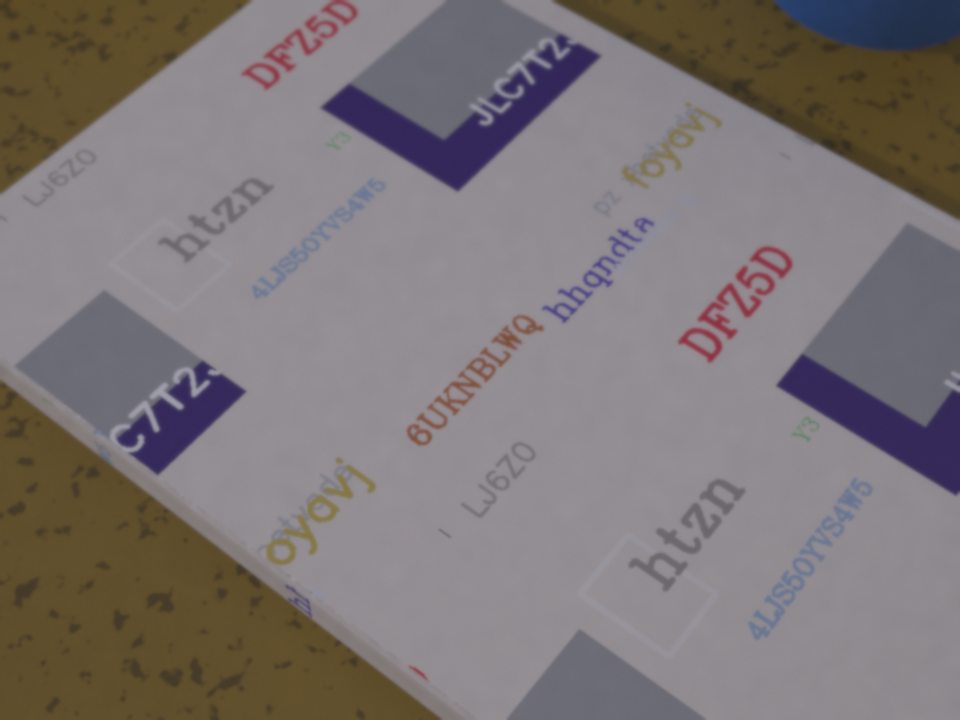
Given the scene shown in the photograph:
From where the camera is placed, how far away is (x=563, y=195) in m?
0.32

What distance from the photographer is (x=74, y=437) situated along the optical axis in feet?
0.97

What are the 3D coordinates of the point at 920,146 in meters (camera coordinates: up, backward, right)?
(0.050, -0.346, 0.104)

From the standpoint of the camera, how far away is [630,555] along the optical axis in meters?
0.27

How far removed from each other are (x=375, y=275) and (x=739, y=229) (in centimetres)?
8.0

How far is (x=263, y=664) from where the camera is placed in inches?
10.61

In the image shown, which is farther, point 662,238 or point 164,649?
point 662,238

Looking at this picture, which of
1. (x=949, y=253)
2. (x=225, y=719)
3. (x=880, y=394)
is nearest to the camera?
(x=225, y=719)

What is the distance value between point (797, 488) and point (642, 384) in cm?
3.7

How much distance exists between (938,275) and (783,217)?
35 mm

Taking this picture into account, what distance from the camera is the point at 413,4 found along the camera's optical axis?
0.36m

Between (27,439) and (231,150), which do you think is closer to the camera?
(27,439)

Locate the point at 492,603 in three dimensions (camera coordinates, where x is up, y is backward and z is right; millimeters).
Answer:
(-44, -266, 2)

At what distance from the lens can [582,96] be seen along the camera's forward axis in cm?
34.0

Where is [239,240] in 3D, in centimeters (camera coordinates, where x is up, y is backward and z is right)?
(2.6, -31.4, -5.1)

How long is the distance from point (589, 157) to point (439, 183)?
0.04 meters

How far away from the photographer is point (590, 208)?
1.051 ft

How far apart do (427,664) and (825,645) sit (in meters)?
0.07

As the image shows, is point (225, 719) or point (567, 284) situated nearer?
point (225, 719)

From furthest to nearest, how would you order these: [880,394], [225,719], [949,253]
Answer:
1. [949,253]
2. [880,394]
3. [225,719]

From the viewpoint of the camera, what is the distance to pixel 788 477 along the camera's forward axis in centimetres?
28.3

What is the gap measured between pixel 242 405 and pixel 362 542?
39mm

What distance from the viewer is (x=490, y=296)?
1.005 ft
